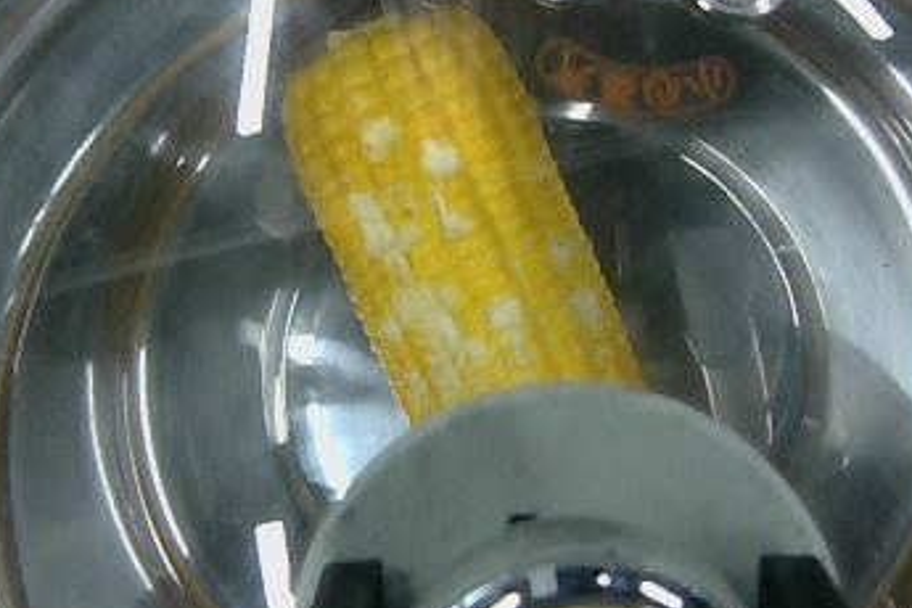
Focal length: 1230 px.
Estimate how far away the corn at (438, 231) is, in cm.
24.6
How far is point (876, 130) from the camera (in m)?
0.245
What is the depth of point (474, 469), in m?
0.149
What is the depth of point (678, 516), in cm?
14.7
